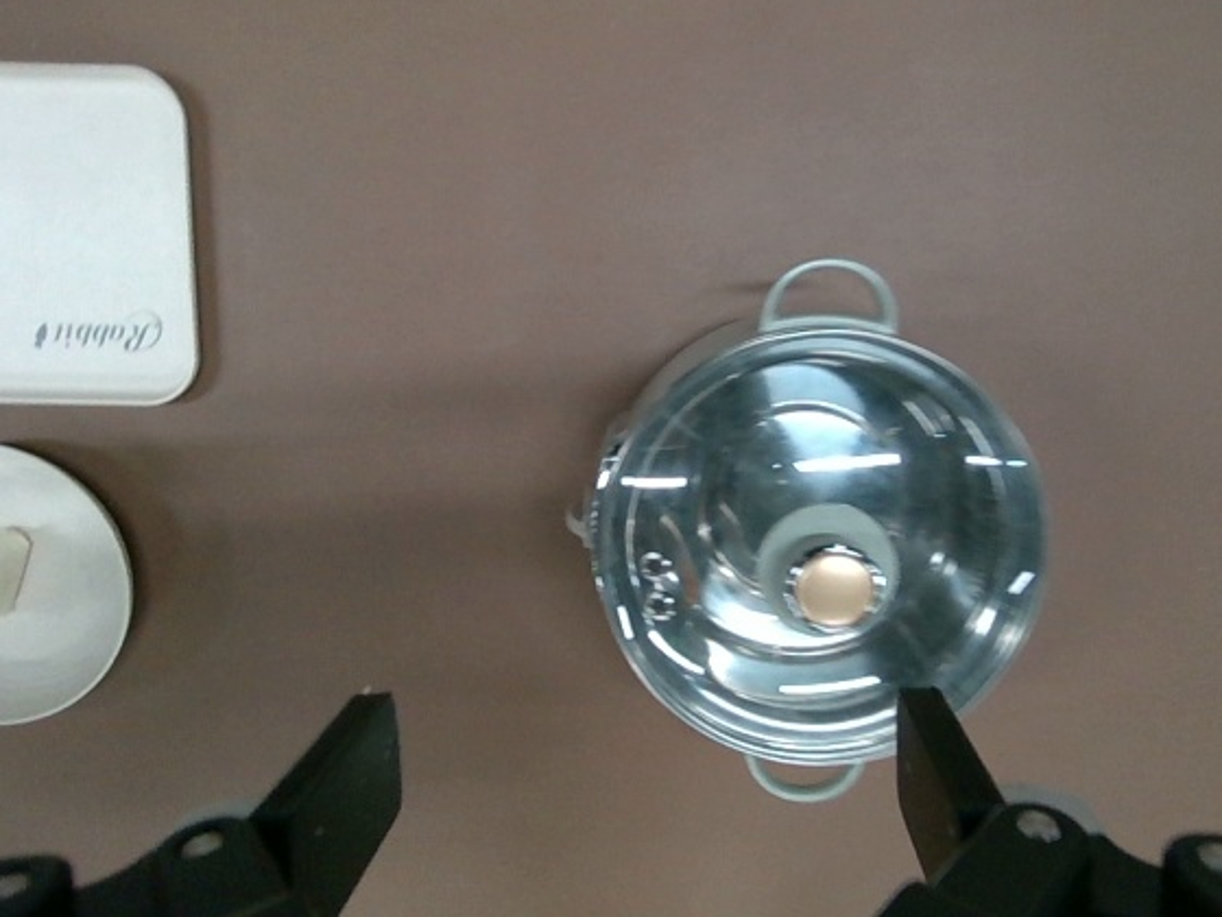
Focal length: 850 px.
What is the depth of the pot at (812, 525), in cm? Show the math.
Real size ≈ 24.0 cm
Edges: (648, 688), (979, 390)
Size in the image = √((979 - 648)² + (688 - 390)²) = 445 px
Depth = focal length × real size / size in the image = 850 × 24.0 / 445 = 45.8 cm
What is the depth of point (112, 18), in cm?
54.3
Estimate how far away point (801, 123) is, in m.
0.55
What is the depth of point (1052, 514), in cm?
57.9
